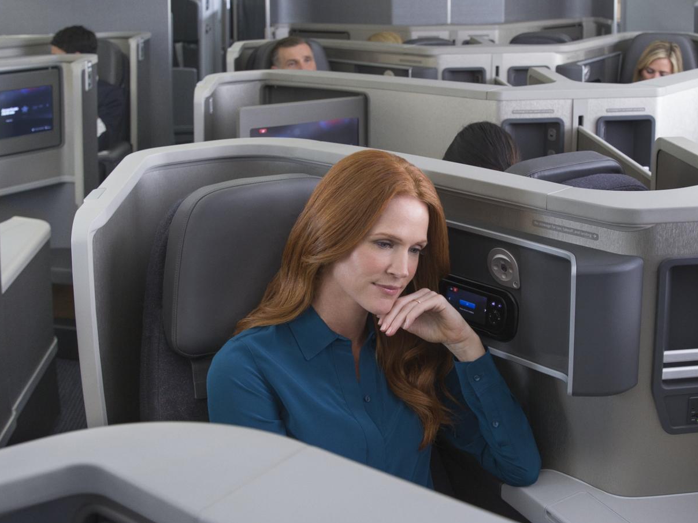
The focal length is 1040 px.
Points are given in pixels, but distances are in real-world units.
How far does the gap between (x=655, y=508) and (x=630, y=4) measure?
1138 cm

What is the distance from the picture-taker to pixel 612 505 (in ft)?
5.55

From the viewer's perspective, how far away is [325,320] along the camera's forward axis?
1808 mm

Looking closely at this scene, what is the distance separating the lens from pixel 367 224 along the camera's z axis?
171 cm

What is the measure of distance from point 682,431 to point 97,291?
3.30 ft

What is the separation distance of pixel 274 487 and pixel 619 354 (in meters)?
1.03

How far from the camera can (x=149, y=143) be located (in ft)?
27.2

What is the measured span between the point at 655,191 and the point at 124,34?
680cm

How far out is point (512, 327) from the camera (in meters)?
1.73

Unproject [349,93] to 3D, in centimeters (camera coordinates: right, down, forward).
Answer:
(0, -61, 378)

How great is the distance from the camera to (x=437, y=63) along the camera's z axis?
4.50 metres

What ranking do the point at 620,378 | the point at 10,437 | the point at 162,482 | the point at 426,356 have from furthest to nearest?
1. the point at 10,437
2. the point at 426,356
3. the point at 620,378
4. the point at 162,482

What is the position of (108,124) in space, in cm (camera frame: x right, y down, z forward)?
(-150, -86, 660)

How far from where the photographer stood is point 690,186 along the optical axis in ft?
6.28

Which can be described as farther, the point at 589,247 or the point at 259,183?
the point at 259,183

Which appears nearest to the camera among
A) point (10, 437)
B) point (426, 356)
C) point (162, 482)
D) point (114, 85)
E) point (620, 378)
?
point (162, 482)

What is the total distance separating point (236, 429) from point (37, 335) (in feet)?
10.5

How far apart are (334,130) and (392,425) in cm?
191

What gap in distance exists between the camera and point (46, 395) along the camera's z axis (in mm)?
3850

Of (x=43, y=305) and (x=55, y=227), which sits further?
(x=55, y=227)

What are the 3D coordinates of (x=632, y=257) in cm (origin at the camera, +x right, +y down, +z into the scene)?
(42, -1, 155)

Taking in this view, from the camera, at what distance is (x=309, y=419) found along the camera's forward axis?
1754 mm

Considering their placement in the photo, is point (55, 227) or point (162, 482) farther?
point (55, 227)
